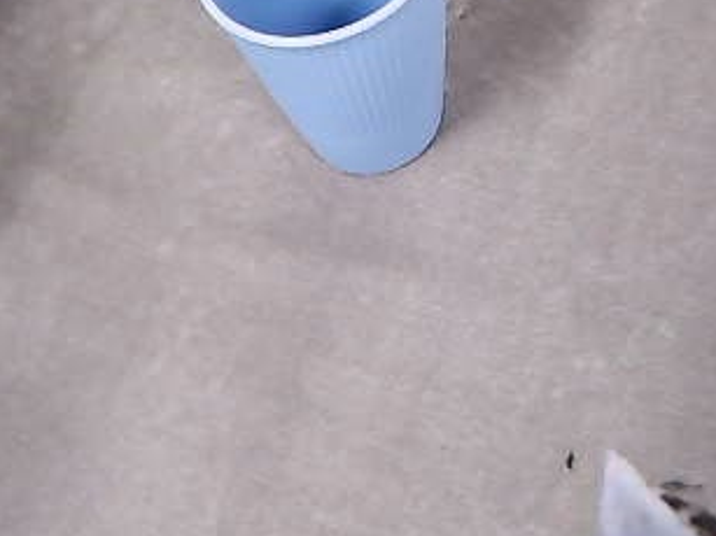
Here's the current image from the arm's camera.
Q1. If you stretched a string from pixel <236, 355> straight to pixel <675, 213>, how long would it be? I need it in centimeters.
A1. 16.7 centimetres

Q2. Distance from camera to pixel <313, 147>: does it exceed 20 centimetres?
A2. yes

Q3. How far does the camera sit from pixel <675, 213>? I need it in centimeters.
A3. 39.0 centimetres

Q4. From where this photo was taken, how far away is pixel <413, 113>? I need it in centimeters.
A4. 38.1 centimetres

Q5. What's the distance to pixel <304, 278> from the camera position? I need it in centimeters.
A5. 40.4 centimetres

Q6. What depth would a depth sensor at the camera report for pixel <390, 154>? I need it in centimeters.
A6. 40.2 centimetres

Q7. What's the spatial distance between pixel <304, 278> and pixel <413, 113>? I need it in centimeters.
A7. 7.6 centimetres

